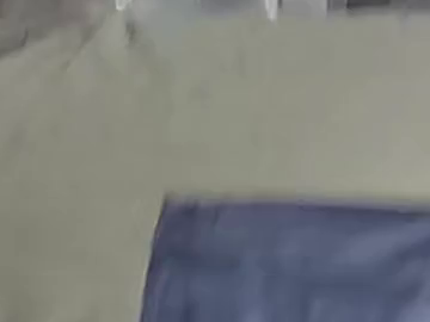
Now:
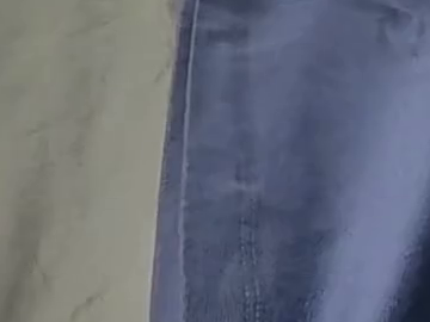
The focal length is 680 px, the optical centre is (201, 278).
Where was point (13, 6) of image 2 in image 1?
out of view
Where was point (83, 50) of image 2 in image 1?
out of view
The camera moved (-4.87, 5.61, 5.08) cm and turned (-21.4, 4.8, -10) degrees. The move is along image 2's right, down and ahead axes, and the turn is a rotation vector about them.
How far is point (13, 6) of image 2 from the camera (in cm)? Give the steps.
In image 1: out of view, so can't triangulate
Depth ≈ 24.8 cm
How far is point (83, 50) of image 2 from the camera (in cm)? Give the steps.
In image 1: out of view, so can't triangulate
Depth ≈ 23.8 cm
